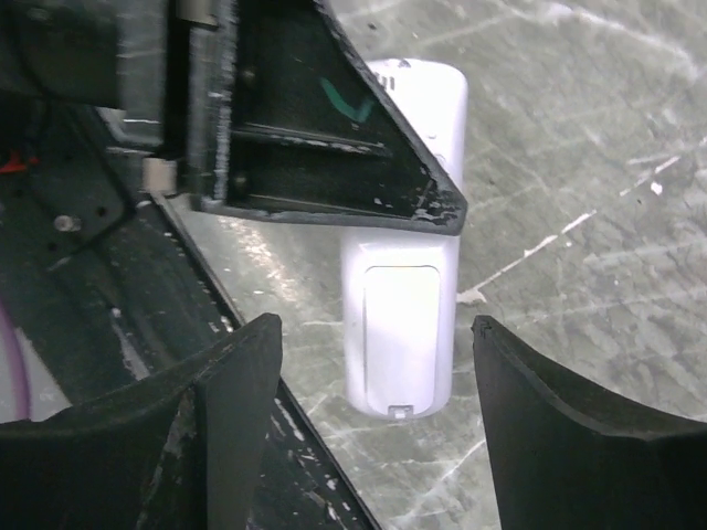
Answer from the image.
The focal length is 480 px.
> How far must the arm move sideways so the gripper is aligned with the white remote control in cm?
right: 0.8 centimeters
> How far must you still advance to be level with the white remote control in cm?
approx. 3.0 centimeters
